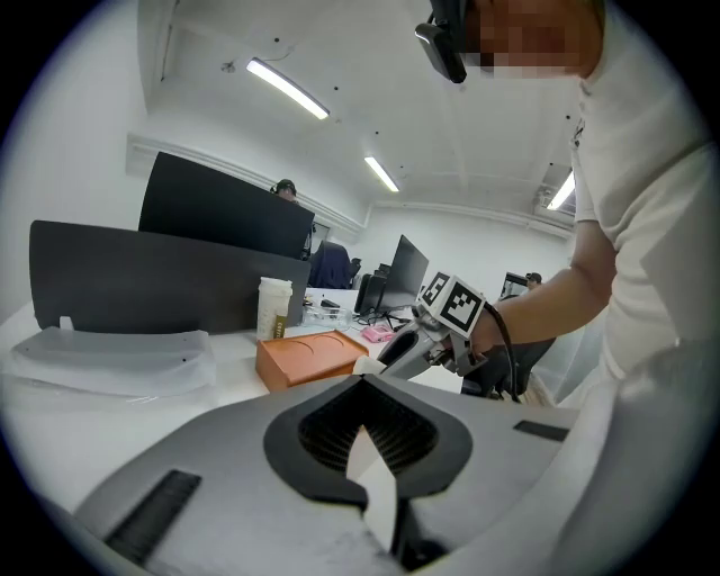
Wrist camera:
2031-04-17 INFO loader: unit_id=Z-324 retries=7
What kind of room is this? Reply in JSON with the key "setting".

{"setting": "office"}

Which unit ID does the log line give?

The unit ID in the log line is Z-324.

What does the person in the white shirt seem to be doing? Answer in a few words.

Using hand-held grippers at a desk

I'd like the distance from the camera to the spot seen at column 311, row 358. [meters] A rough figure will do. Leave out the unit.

0.4

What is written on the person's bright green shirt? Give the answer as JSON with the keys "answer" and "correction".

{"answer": null, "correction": "The shirt of the person close to the camera is white, not bright green."}

